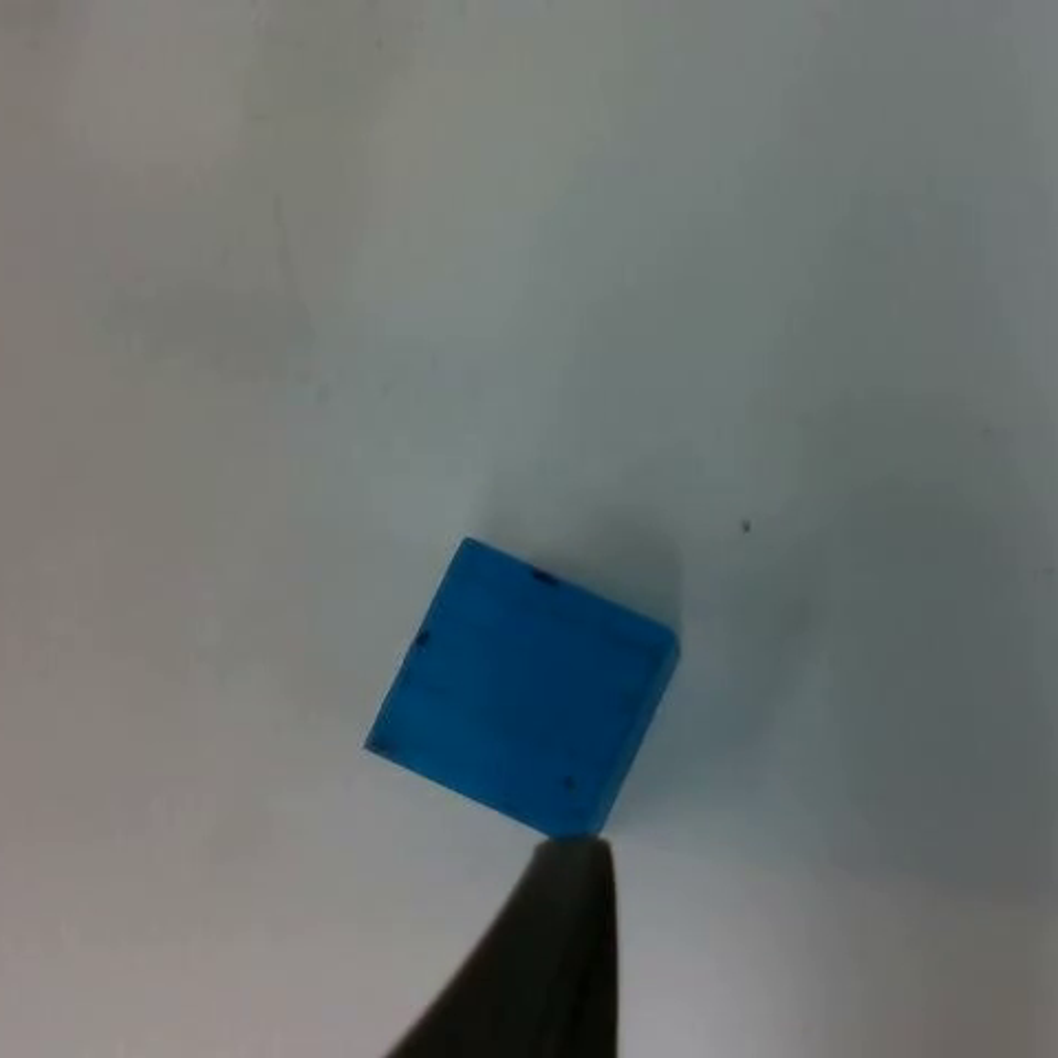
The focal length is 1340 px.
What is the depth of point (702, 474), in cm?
33.6
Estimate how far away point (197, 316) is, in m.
0.35
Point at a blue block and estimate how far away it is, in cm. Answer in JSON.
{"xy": [530, 684], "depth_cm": 28.0}
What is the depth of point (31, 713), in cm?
33.7
